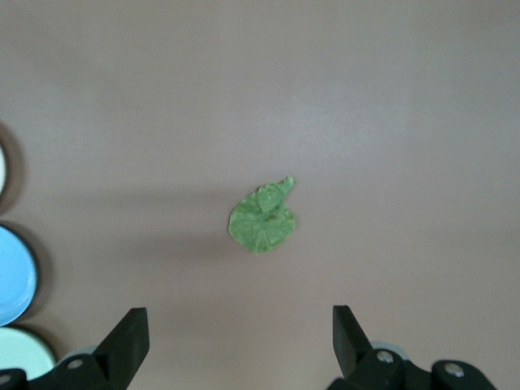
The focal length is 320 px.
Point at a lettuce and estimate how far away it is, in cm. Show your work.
Position in the image: (262, 221)
Endpoints: (252, 192), (285, 239)
Apparent size = √((285 - 252)² + (239 - 192)²) = 57 px
Physical size ≈ 10.1 cm
Distance from the camera = focal length × physical size / apparent size = 320 × 10.1 / 57 = 56.7 cm
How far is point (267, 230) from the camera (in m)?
0.558
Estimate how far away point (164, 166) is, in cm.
55.9
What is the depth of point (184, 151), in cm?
55.5
